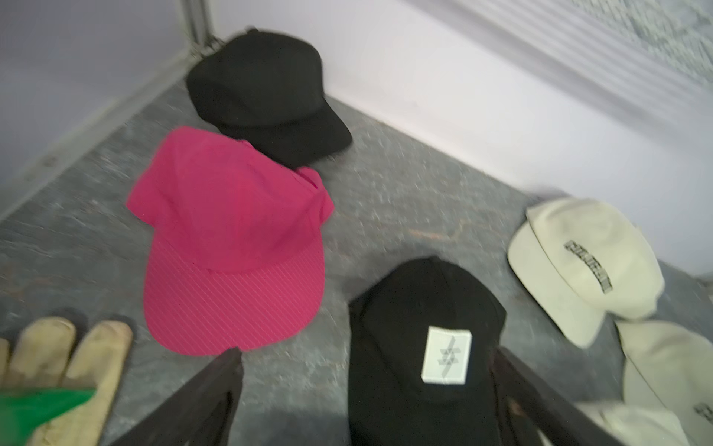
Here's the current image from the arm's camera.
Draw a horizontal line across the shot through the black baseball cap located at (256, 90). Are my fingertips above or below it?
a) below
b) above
a
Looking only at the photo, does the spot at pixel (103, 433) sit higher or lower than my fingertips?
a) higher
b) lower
b
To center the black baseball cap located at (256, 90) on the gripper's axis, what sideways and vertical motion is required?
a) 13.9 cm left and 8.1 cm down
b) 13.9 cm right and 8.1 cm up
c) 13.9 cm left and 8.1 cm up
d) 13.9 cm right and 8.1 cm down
c
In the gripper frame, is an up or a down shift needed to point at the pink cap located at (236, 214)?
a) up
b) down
b
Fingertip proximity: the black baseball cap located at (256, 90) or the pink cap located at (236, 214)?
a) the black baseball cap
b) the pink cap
b
